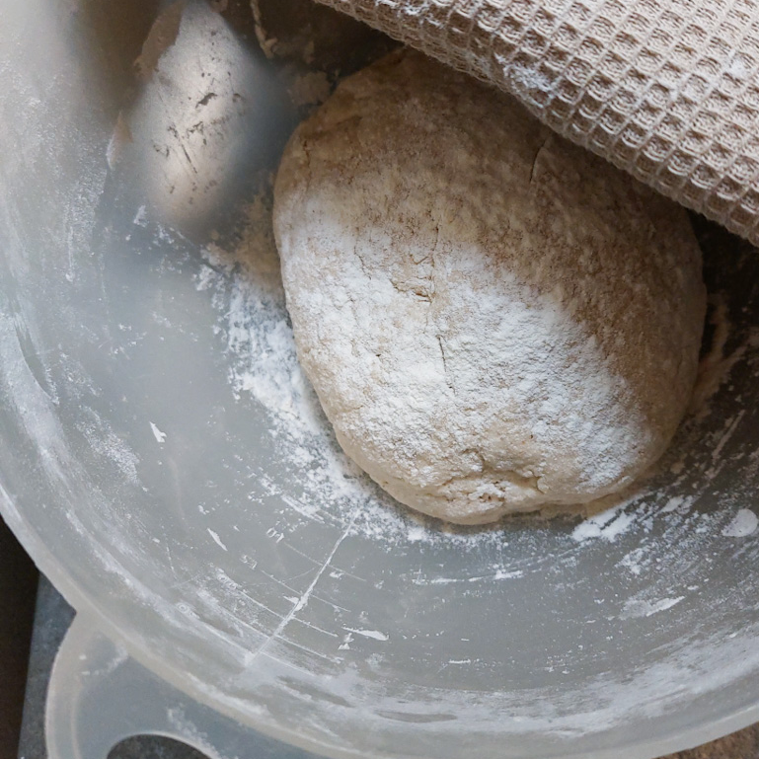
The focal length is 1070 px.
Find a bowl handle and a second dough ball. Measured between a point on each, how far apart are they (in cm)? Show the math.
Bowl handle: pixel (241, 750), depth ≈ 33.1 cm
Second dough ball: pixel (484, 295), depth ≈ 33.5 cm
Offset across the image ≈ 16.0 cm
Depth offset = 33.5 − 33.1 = 0.4 cm
Straight-line distance = √(offset across the image² + depth offset²) = √(16.0² + 0.4²) = 16.0 cm
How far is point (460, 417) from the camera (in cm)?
33.9
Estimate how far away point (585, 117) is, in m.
0.27
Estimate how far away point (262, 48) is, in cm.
38.0
